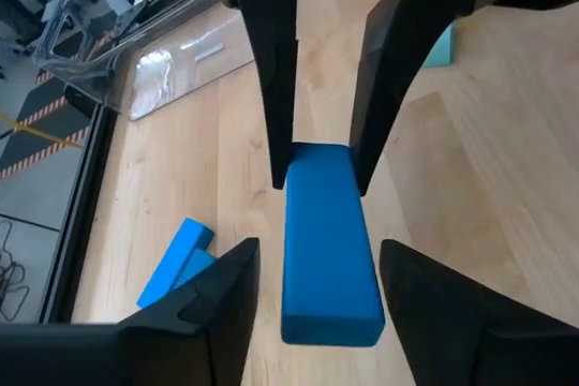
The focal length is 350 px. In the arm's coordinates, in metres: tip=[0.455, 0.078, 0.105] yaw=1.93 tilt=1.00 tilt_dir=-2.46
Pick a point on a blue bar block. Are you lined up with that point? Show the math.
Blue bar block: at (327, 246)
Where the gripper would land if lowered vertically: (324, 256)
Offset right in the picture ~ 0.007 m
Offset up in the picture ~ -0.004 m
Picture right, in the arm's axes = (cos(yaw), sin(yaw)) = (cos(1.93), sin(1.93)) = (-0.352, 0.936)
Picture up, in the arm's axes = (-sin(yaw), cos(yaw)) = (-0.936, -0.352)
Move = offset right * picture right + offset up * picture up = 0.007 * (-0.352, 0.936) + (-0.004) * (-0.936, -0.352) = (0.001, 0.008) m
Goal = tip + move = (0.455, 0.078) + (0.001, 0.008) = (0.456, 0.086) m
Length of the move = sqrt(0.001**2 + 0.008**2) = 0.008 m
Lined up (within 0.02 m)? 0.008 < 0.02, so yes
